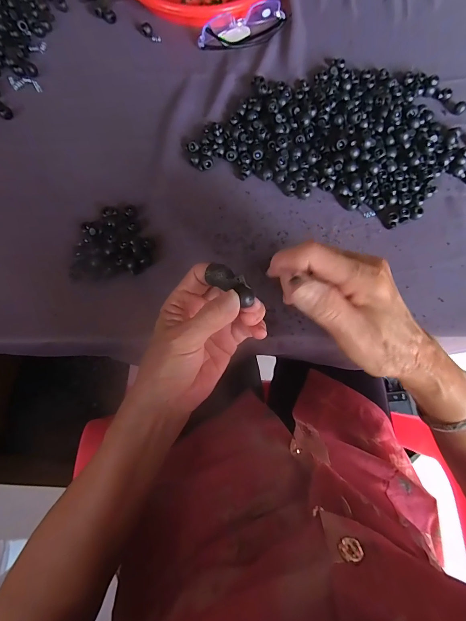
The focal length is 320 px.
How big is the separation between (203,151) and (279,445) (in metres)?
0.35

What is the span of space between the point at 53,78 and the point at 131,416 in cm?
46.7

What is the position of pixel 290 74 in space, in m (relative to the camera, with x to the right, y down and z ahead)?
(0.078, -0.320, 0.430)

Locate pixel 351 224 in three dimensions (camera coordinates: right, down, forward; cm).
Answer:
(14.2, -10.3, 37.9)

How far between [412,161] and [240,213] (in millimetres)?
219

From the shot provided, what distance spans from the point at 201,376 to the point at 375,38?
1.757 feet

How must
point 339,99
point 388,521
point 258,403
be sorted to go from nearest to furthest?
1. point 388,521
2. point 258,403
3. point 339,99

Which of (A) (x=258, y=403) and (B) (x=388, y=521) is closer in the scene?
(B) (x=388, y=521)

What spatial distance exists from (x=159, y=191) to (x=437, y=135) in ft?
1.14

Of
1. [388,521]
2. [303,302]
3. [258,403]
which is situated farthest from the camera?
[258,403]

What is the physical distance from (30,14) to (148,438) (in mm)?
595

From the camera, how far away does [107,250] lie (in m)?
0.35

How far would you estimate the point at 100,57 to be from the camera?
444 mm

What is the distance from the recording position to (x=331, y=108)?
0.40m

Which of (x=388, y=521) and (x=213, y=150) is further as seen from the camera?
(x=213, y=150)

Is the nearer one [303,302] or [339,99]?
[303,302]

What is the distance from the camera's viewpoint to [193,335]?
0.23 meters

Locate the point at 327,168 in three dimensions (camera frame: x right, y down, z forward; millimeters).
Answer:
(112, -168, 376)

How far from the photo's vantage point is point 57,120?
1.375 ft

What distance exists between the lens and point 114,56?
1.459 feet

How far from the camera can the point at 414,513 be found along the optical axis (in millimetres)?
341

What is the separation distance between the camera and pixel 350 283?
0.669 feet

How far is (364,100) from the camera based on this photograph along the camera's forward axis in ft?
1.35
